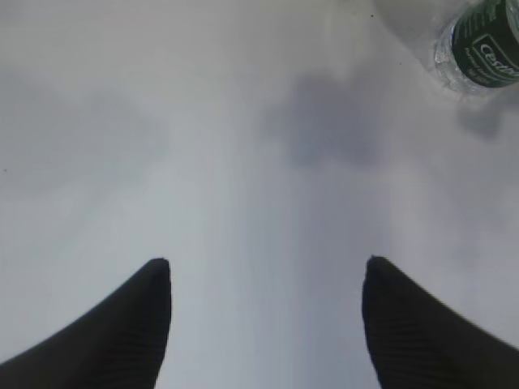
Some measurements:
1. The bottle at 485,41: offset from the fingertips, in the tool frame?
13.1 cm to the right / 6.4 cm up / 15.4 cm forward.
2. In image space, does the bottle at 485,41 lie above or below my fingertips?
Above.
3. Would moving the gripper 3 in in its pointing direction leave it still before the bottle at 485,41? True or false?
True.
